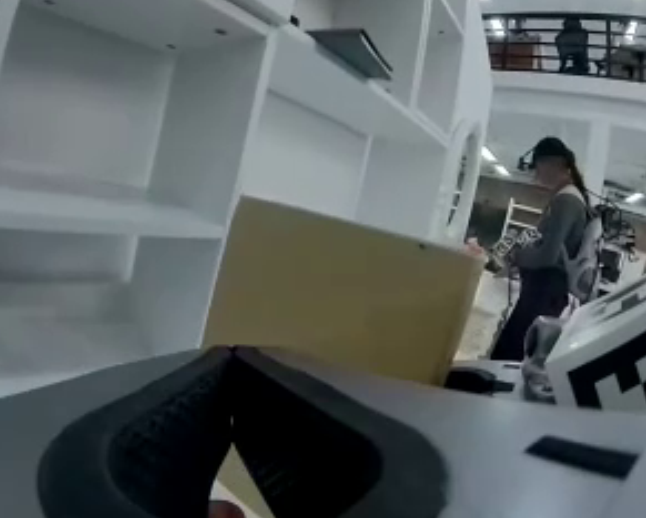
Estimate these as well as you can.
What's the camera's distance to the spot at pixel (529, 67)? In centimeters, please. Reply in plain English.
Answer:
The z-distance from the camera to the spot at pixel (529, 67) is 357.8 centimeters.
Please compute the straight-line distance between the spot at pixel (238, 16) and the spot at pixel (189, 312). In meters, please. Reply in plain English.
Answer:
Measured in 3D, the distance from the spot at pixel (238, 16) to the spot at pixel (189, 312) is 0.363 meters.
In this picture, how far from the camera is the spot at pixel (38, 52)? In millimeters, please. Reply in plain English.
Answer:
The spot at pixel (38, 52) appears at a camera distance of 281 millimeters.
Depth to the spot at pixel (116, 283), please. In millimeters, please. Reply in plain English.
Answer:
In camera coordinates, the spot at pixel (116, 283) has a depth of 506 millimeters.
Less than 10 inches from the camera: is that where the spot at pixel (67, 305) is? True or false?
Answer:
False.
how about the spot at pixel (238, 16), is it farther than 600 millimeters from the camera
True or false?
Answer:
False.
